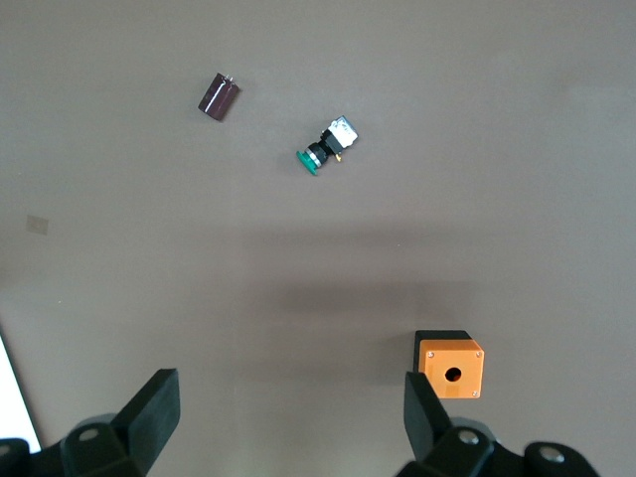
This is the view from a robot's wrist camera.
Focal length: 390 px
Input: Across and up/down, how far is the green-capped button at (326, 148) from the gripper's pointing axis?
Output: Shift 0.9 inches right and 5.4 inches up.
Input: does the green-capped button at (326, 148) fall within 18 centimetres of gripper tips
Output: no
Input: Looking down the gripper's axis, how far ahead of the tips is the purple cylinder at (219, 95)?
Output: 13.5 inches along the approach axis.
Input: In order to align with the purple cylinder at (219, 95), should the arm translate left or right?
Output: Left, as far as I can tell.
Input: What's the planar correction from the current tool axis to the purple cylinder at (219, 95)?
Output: It's 4.5 inches left and 8.0 inches up.
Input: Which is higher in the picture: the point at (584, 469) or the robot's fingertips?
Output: In the picture, the robot's fingertips appear higher than the point at (584, 469).
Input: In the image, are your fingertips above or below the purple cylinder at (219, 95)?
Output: In the image, the fingertips are below the purple cylinder at (219, 95).
